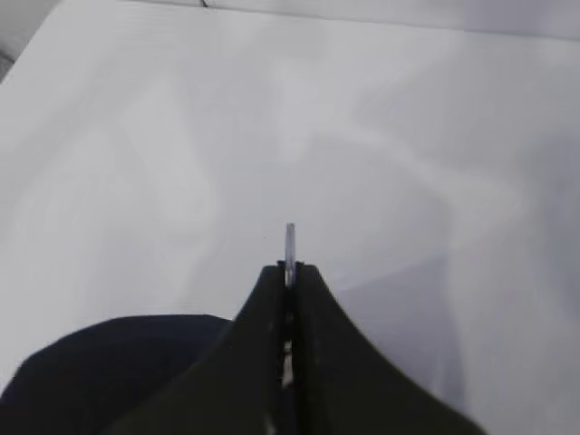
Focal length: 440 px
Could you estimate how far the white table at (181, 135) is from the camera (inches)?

17.7 inches, roughly.

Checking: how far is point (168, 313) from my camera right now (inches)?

Somewhere near 14.6 inches.

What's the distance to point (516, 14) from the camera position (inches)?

Somewhere near 14.4 inches.

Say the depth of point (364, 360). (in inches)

2.9 inches from the camera.

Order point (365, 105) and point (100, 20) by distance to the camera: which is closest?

Point (365, 105) is nearer the lens.

